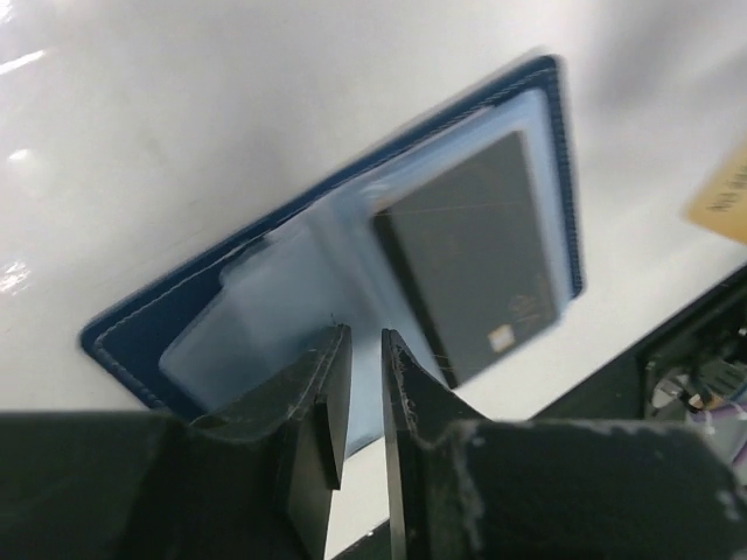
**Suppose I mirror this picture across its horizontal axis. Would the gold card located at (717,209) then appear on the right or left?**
right

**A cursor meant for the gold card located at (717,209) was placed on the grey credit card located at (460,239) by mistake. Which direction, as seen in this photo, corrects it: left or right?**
right

